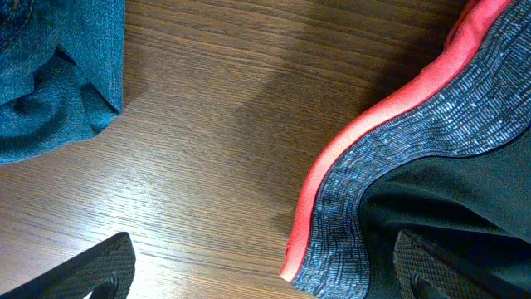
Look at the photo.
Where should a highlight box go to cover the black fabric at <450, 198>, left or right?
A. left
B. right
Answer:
B
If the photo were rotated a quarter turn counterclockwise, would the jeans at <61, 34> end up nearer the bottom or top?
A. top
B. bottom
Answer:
B
